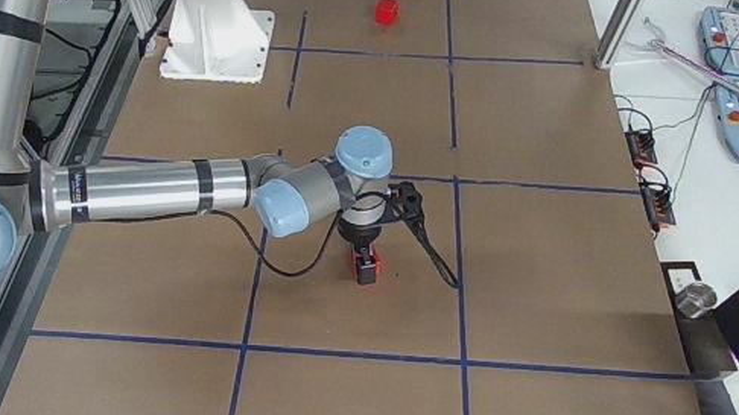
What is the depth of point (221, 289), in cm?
108.8
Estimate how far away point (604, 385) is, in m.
0.983
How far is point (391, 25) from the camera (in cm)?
152.8
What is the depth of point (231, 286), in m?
1.092
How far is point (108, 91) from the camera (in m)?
2.557
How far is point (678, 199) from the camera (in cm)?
131.9
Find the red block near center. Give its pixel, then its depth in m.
(386, 9), 1.518 m
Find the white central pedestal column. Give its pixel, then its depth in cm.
(213, 35), 137.6 cm
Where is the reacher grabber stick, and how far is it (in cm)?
(659, 43), 164.1 cm
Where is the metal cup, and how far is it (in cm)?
(694, 300), 108.5 cm
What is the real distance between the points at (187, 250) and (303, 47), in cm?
64.4
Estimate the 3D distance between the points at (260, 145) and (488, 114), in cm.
54.9
